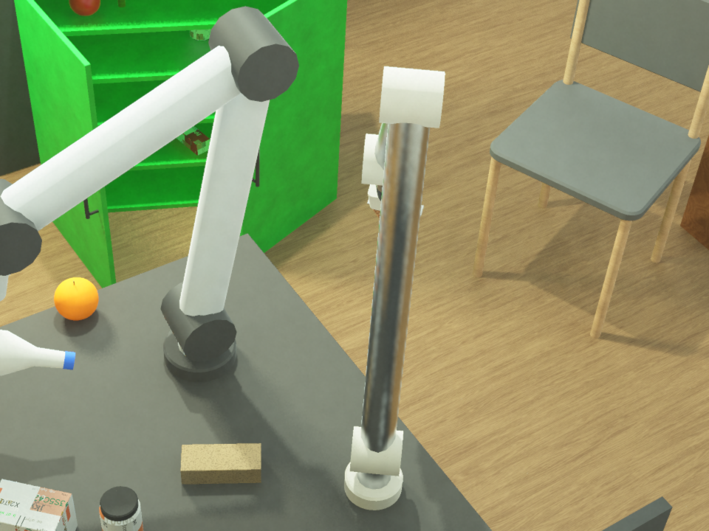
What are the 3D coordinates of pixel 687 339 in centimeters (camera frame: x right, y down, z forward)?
(91.3, 20.4, 340.2)

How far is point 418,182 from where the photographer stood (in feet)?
5.751

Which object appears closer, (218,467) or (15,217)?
(15,217)

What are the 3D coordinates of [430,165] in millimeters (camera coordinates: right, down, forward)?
(240, -314, 3886)

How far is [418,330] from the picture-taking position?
337.7 cm

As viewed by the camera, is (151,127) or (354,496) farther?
(354,496)

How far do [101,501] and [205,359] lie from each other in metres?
0.386

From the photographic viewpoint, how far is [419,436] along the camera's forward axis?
10.218 feet

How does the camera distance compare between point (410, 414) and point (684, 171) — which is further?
point (684, 171)

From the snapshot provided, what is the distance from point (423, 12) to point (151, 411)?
2.634 m

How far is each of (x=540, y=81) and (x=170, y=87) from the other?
8.350 feet

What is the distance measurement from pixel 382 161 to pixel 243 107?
10.03 inches

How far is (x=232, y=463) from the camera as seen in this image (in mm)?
2126

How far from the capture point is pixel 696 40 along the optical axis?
10.306 feet

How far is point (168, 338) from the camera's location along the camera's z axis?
2330 mm

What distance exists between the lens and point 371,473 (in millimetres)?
2066

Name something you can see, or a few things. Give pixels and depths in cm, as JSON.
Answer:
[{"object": "box", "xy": [221, 463], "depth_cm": 212.4}]

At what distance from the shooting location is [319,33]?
10.617 ft
